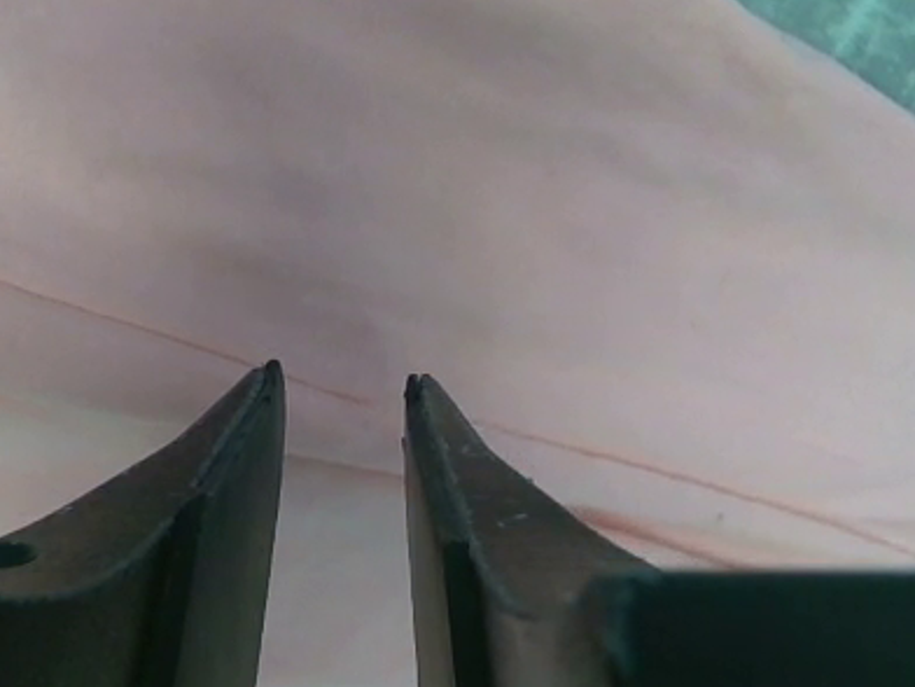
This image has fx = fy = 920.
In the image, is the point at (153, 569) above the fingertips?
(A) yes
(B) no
B
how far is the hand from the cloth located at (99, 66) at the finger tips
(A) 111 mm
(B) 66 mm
B
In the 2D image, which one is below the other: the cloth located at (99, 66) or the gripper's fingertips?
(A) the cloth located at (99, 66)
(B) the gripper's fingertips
B
